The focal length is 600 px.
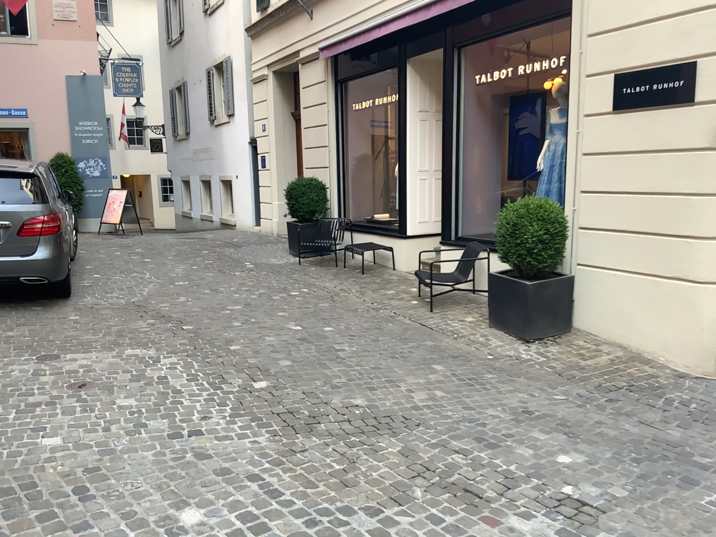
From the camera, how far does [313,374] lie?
4727mm

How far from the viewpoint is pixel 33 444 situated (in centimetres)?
319

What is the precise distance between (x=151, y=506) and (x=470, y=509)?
1.48 m

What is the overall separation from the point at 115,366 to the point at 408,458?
2514 mm

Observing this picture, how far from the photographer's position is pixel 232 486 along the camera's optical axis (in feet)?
9.50

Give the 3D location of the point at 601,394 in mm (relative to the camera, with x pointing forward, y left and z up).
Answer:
(4816, -2010, -1012)

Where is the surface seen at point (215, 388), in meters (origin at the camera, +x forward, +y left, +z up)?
(4.27, 0.98, -0.86)

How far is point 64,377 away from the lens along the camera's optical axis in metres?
4.30

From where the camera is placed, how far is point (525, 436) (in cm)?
381

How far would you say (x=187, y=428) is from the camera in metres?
3.56

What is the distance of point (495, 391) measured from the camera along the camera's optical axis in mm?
4664

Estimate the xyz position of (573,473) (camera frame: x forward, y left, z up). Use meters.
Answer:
(3.33, -1.23, -1.14)

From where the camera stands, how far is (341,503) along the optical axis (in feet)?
9.18

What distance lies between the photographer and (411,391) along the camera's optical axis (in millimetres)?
4508
